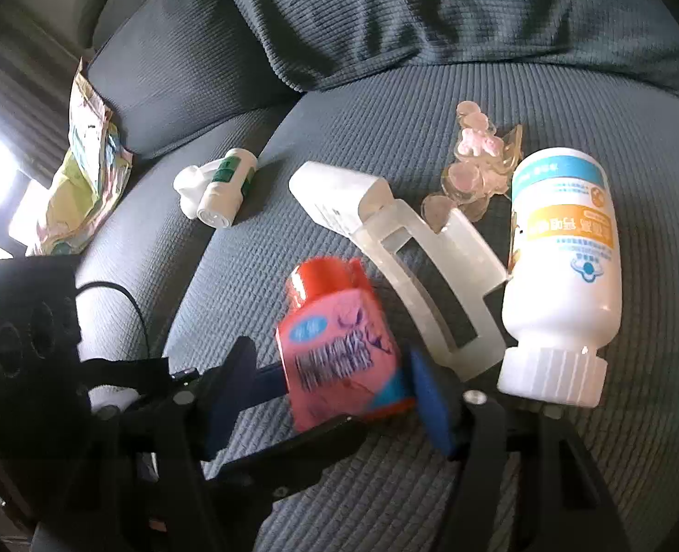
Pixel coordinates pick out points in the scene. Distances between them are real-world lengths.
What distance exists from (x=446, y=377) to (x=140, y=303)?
0.31 m

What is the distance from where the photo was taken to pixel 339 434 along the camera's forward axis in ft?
0.25

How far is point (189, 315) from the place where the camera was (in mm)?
213

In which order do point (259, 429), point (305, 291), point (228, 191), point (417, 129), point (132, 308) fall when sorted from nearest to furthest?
point (305, 291), point (259, 429), point (417, 129), point (228, 191), point (132, 308)

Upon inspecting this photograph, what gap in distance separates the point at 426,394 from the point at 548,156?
9.6cm

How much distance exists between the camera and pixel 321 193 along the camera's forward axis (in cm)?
13.9

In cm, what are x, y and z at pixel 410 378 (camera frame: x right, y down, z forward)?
(2.6, 3.7, 9.7)

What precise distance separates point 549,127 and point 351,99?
188mm

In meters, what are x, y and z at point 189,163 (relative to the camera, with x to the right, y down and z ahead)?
(-0.214, -0.161, 0.345)

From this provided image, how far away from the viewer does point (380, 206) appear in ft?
0.41

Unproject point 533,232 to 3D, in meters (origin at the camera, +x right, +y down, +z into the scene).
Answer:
(0.065, -0.014, 0.078)

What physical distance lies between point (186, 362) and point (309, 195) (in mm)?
157

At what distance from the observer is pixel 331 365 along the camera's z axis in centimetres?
9.8

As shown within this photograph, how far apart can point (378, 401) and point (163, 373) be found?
0.10 meters

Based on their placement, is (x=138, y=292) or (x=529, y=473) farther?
(x=138, y=292)

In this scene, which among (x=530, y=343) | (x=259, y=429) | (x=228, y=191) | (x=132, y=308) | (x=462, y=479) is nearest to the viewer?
(x=462, y=479)

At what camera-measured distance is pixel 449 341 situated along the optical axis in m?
0.10

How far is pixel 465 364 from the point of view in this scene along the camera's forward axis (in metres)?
0.10

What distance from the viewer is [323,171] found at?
142 mm

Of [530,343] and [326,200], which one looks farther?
[326,200]

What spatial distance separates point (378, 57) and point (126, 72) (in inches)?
16.64

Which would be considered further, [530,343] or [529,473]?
[530,343]

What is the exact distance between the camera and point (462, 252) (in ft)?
0.34
